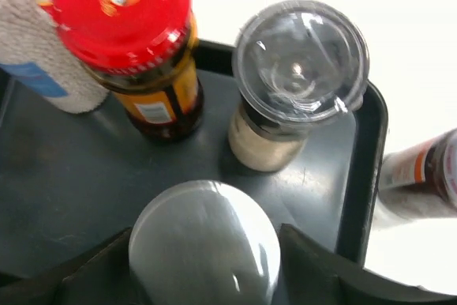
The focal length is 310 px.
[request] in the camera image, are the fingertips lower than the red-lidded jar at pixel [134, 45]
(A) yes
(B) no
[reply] (A) yes
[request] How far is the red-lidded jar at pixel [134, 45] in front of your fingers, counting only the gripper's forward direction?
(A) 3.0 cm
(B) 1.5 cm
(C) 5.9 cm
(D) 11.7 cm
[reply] (C) 5.9 cm
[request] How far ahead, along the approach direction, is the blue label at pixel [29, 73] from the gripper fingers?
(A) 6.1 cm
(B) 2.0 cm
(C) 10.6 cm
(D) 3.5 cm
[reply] (C) 10.6 cm
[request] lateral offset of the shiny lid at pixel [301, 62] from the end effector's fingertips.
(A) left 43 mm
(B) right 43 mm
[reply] (B) right 43 mm
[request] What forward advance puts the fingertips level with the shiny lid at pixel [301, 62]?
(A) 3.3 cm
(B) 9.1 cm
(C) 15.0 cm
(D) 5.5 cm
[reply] (D) 5.5 cm
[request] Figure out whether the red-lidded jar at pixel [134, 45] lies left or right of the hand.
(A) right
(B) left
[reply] (B) left
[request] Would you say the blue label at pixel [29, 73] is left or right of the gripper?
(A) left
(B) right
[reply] (A) left
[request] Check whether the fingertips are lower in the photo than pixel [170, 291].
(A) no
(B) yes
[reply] (A) no
